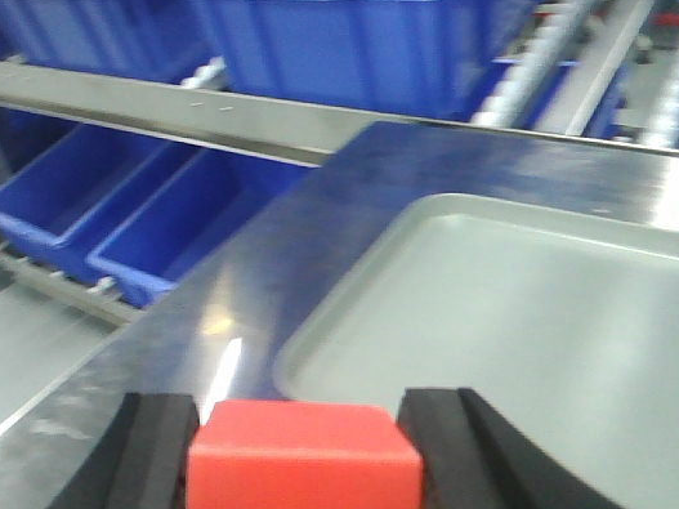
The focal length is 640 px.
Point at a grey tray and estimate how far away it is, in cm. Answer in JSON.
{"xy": [571, 316], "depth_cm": 41.3}
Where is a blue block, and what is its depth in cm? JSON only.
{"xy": [215, 193], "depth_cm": 144.7}
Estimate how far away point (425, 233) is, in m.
0.518
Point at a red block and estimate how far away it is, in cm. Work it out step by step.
Pixel: (304, 490)
Edges: (187, 496), (420, 496)
Apparent size = 420 - 187 = 233 px
Physical size ≈ 3.1 cm
Distance from the camera = focal length * physical size / apparent size = 640 * 3.1 / 233 = 8.5 cm
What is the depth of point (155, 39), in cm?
87.0
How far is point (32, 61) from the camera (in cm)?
110.1
